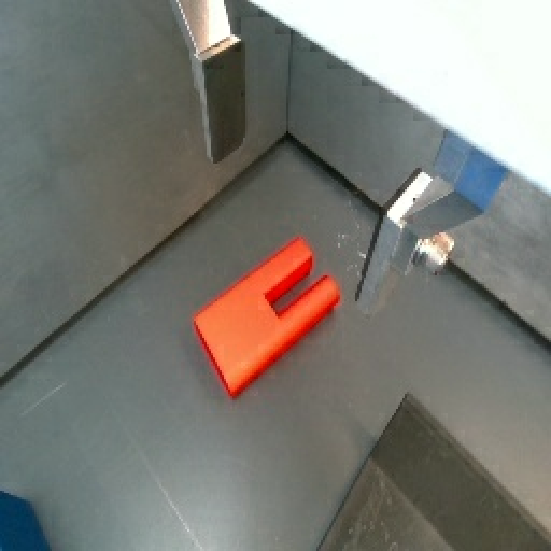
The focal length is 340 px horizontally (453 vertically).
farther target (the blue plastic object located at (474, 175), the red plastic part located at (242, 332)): the red plastic part
